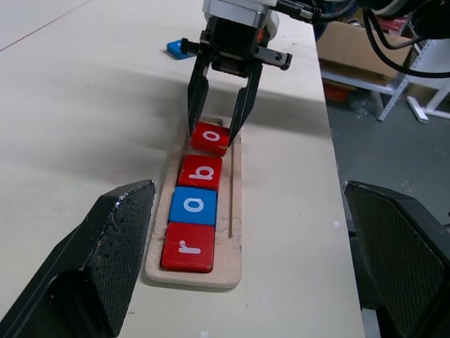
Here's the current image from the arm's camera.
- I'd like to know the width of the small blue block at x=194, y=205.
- ~3.2 cm.
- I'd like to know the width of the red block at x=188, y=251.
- ~3.1 cm.
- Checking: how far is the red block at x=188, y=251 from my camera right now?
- ~17.3 cm.
